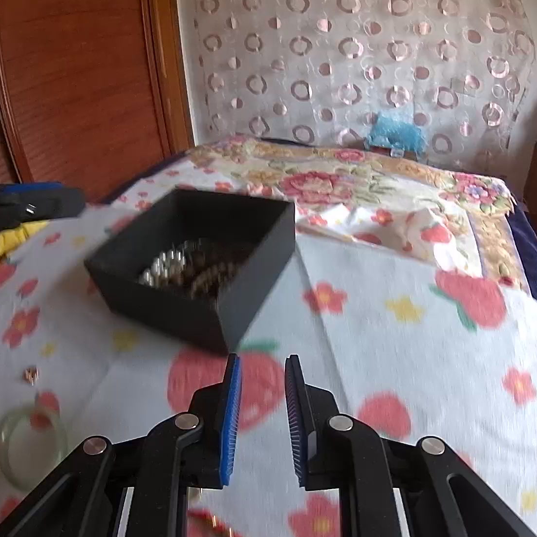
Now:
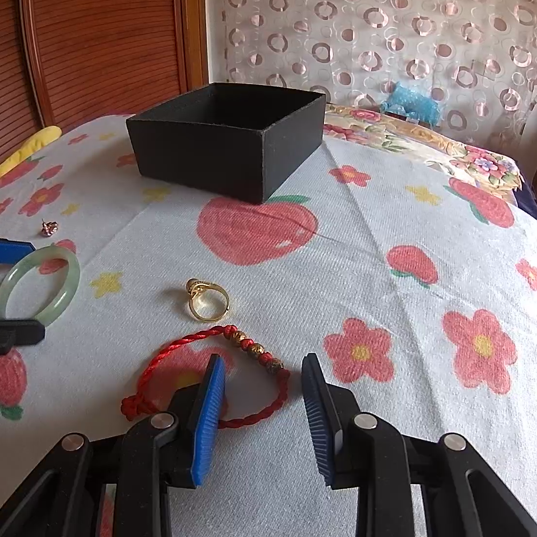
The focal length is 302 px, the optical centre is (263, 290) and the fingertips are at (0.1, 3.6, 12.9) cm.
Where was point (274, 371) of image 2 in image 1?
out of view
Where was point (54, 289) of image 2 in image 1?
[49, 451]
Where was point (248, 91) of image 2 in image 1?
[212, 197]
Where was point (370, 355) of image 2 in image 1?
[330, 526]
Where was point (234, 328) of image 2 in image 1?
[207, 511]
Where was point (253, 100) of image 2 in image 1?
[218, 212]
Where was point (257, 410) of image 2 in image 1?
out of view
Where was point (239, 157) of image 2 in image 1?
[198, 324]
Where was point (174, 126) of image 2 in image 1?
[133, 285]
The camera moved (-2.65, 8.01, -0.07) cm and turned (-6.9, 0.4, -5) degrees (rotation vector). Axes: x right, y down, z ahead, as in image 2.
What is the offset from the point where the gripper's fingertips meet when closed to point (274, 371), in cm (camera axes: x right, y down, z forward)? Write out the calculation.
In image 1: out of view, so can't triangulate
Estimated depth: about 12.8 cm
Right of the camera = (x - centre x) * depth / focal length = (274 - 263) * 12.8 / 302 = 0.5 cm
Down from the camera = (y - centre y) * depth / focal length = (371 - 290) * 12.8 / 302 = 3.4 cm
From the fingertips = (right, down, depth) - fingertips = (0.5, 3.4, 12.8) - (0.1, 3.6, 12.9) = (0.4, -0.2, -0.1) cm
Between the fingers? yes
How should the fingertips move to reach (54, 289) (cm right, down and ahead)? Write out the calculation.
In image 1: (49, 451)
Lens distortion: too large to triangulate
Estimated depth: about 16.0 cm
Right of the camera: about -13.4 cm
Down from the camera: about 0.0 cm
From the fingertips = (right, down, depth) - fingertips = (-13.4, 0.0, 16.0) - (0.1, 3.6, 12.9) = (-13.5, -3.6, 3.1) cm
Between the fingers? no
